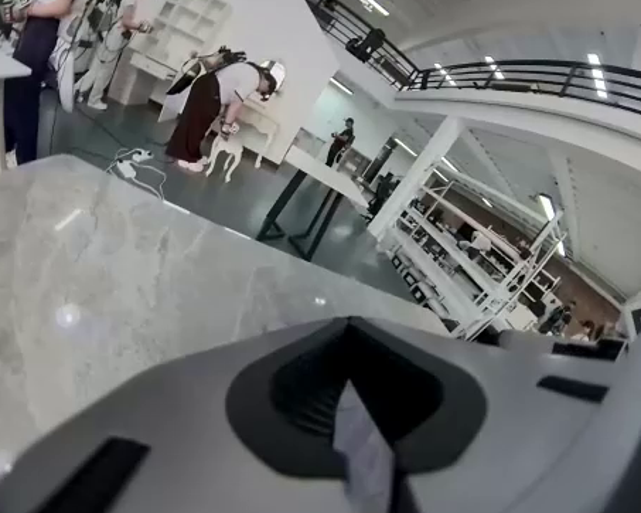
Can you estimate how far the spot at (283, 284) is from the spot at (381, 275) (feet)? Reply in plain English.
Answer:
The distance of the spot at (381, 275) from the spot at (283, 284) is about 7.6 feet.
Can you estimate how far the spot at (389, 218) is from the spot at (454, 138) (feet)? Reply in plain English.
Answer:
The distance of the spot at (454, 138) from the spot at (389, 218) is about 5.5 feet.
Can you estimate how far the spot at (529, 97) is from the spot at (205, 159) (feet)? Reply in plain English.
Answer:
The distance of the spot at (205, 159) from the spot at (529, 97) is about 12.4 feet.
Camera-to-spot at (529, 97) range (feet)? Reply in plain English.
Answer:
From where the picture was taken, the spot at (529, 97) is about 4.2 feet away.
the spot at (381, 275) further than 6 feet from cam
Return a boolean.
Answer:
True
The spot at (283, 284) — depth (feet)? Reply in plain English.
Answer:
Measured from the camera, the spot at (283, 284) is 1.5 feet away.
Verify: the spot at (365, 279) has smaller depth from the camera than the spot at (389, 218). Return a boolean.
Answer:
True
